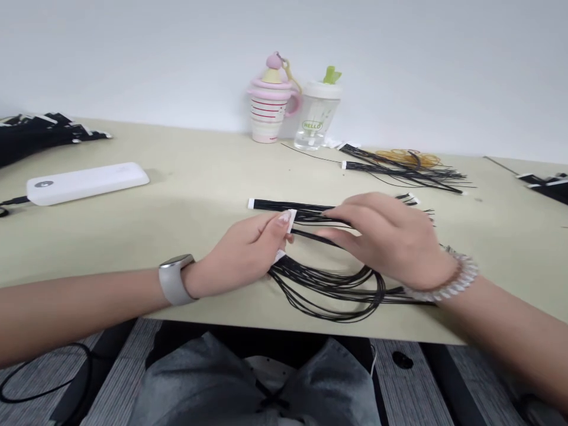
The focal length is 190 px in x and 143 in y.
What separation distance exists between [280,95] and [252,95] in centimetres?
6.7

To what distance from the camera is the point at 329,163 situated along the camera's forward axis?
1.569 feet

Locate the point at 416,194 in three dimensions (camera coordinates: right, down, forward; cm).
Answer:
(26.3, -5.0, 40.7)

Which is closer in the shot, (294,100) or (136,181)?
(136,181)

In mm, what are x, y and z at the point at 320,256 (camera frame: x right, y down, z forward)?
(47, 75, 256)

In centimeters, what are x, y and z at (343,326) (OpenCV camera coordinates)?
(6.3, 16.1, 21.3)

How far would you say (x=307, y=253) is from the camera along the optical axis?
0.255 m

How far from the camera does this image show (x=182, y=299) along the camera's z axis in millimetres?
157

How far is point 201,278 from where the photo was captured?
15.4cm

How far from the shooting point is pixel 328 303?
0.701 feet

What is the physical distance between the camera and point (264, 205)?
12.51 inches

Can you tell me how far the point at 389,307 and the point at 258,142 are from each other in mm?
545

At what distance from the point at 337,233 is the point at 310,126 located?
16.18 inches

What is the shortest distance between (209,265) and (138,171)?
0.967ft

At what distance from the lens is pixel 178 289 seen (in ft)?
0.501

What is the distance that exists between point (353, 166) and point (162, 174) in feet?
1.380

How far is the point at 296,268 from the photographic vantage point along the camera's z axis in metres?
0.193

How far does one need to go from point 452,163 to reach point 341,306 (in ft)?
2.045

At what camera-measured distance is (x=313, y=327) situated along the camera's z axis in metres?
0.209
